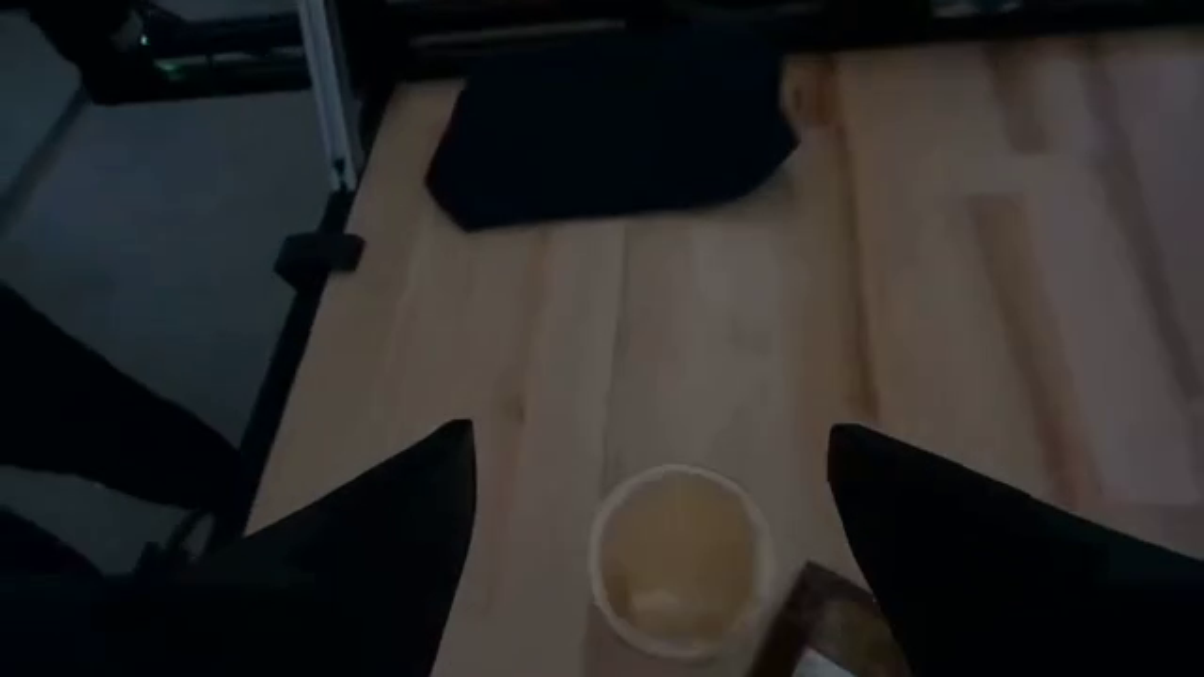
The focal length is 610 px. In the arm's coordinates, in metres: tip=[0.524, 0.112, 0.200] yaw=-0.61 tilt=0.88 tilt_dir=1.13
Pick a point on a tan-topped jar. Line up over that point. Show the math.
Tan-topped jar: pixel (680, 553)
Spot straight below the gripper: (699, 543)
Gap right in the image ≈ -0.005 m
Gap up in the image ≈ -0.003 m
Image right, in the arm's axes = (cos(yaw), sin(yaw)) = (cos(-0.61), sin(-0.61)) = (0.820, -0.573)
Image up, in the arm's axes = (-sin(yaw), cos(yaw)) = (0.573, 0.820)
Move = gap right * image right + gap up * image up = -0.005 * (0.820, -0.573) + (-0.003) * (0.573, 0.820) = (-0.006, 0.000) m
Goal = tip + move = (0.524, 0.112) + (-0.006, 0.000) = (0.518, 0.112) m
Distance to move = sqrt((-0.006)^2 + 0.000^2) = 0.006 m
Lined up already (within 0.02 m)? 0.006 < 0.02, so yes
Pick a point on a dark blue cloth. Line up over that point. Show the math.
Dark blue cloth: pixel (602, 130)
Spot straight below the gripper: (699, 543)
Gap right in the image ≈ -0.049 m
Gap up in the image ≈ 0.276 m
Image right, in the arm's axes = (cos(yaw), sin(yaw)) = (cos(-0.61), sin(-0.61)) = (0.820, -0.573)
Image up, in the arm's axes = (-sin(yaw), cos(yaw)) = (0.573, 0.820)
Move = gap right * image right + gap up * image up = -0.049 * (0.820, -0.573) + 0.276 * (0.573, 0.820) = (0.118, 0.254) m
Goal = tip + move = (0.524, 0.112) + (0.118, 0.254) = (0.642, 0.366) m
Distance to move = sqrt(0.118^2 + 0.254^2) = 0.280 m
Lined up already (within 0.02 m)? 0.280 >= 0.02, so no
